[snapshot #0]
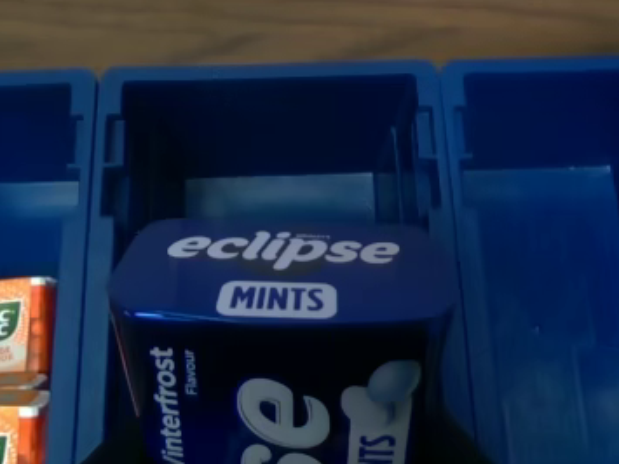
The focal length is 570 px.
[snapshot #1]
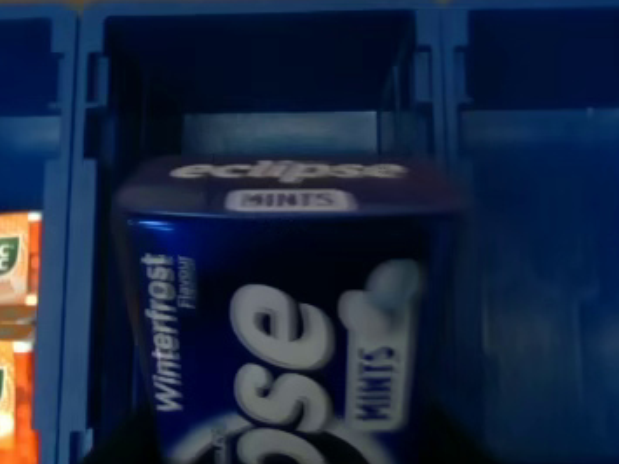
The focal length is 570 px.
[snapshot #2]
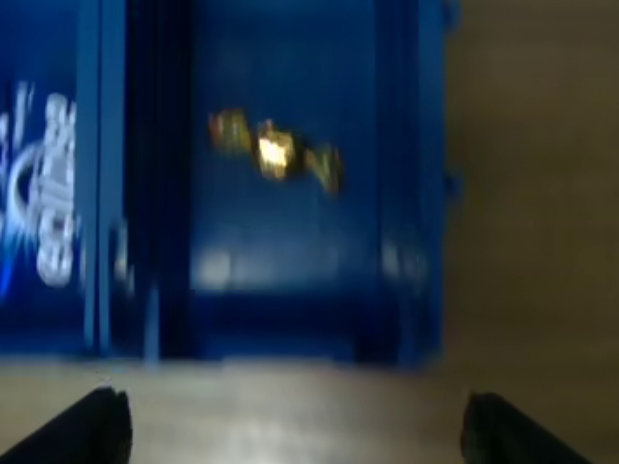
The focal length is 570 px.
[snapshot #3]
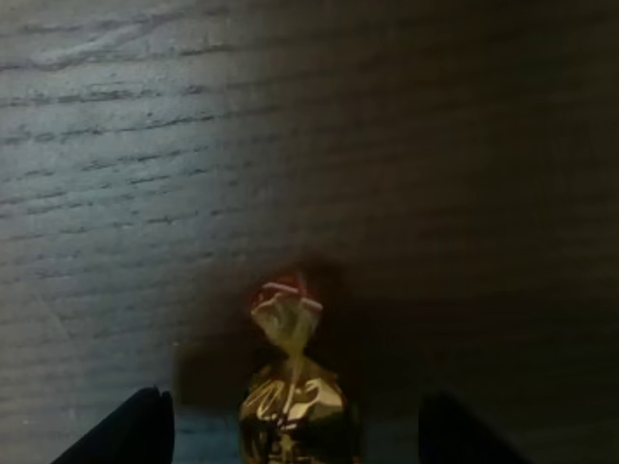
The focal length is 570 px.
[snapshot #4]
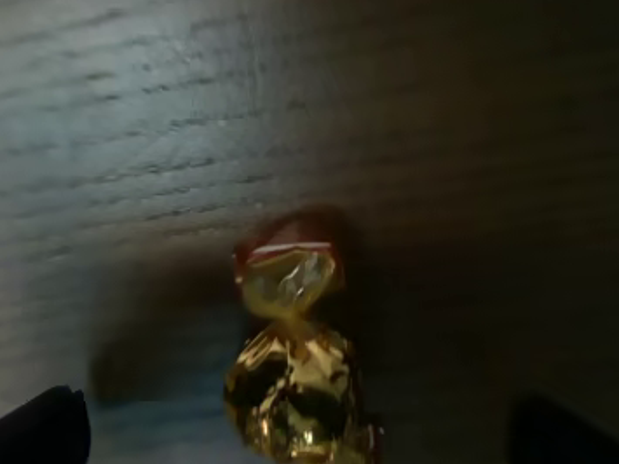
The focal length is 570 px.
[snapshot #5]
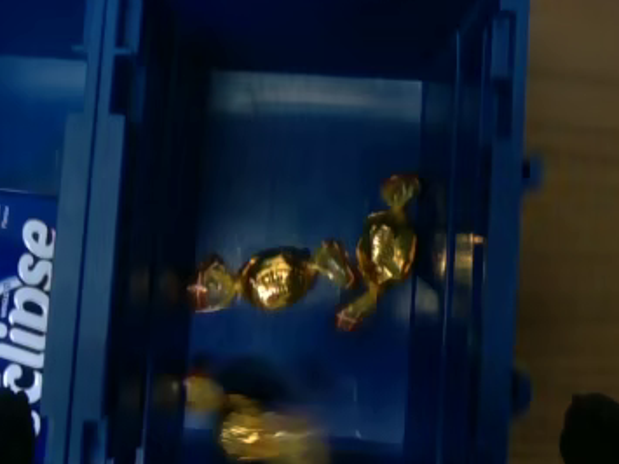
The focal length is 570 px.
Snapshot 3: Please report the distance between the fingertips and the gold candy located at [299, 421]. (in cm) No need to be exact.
1 cm

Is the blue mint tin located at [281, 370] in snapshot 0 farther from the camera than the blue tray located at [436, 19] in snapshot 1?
No

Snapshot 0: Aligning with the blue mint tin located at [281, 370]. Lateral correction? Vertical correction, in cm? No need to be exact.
0 cm to the left, 3 cm up

